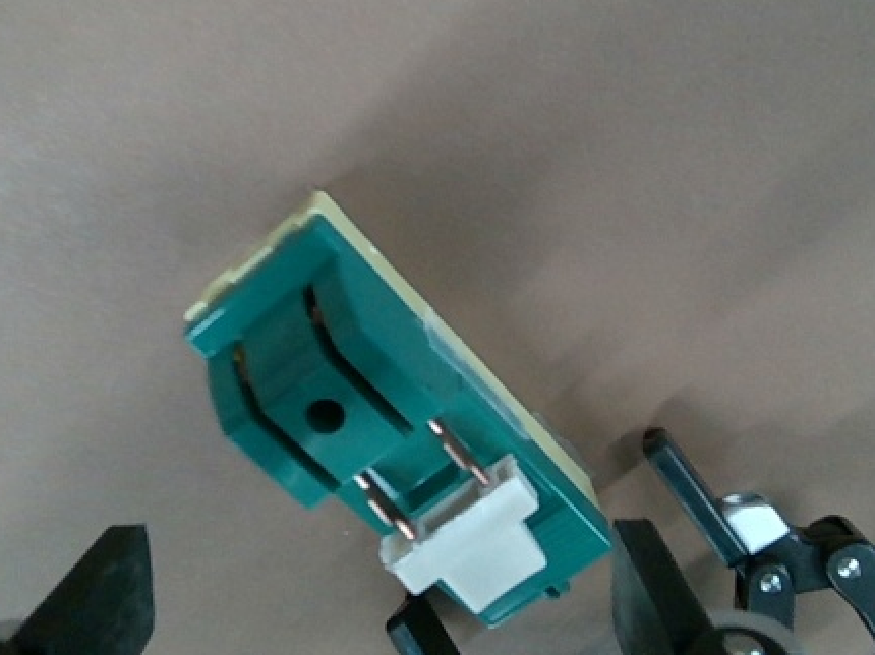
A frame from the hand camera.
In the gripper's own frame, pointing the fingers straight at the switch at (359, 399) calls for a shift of 0.5cm to the left and 2.8cm up.
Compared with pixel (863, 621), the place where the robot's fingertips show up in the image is higher.
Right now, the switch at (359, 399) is 2.9cm from the gripper tips.
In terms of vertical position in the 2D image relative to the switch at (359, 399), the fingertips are further down.
